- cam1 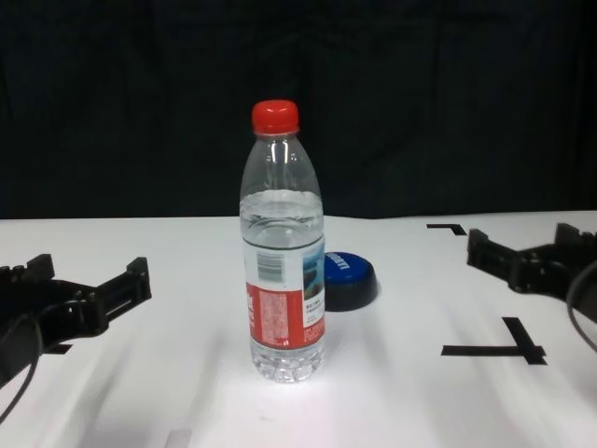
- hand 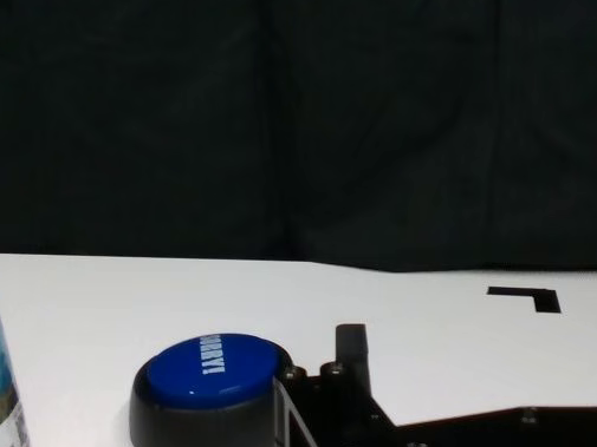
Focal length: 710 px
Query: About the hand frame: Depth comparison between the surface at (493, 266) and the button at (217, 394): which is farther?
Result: The surface at (493, 266) is the farther one.
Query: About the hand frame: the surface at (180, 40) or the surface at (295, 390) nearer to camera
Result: The surface at (295, 390), by the look of it.
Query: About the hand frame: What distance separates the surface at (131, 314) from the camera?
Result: 20 inches, roughly.
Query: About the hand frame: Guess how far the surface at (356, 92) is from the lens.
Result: The camera is 21 inches from the surface at (356, 92).
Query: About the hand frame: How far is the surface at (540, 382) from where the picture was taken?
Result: About 15 inches from the camera.
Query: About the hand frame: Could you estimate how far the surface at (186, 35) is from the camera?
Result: 22 inches from the camera.
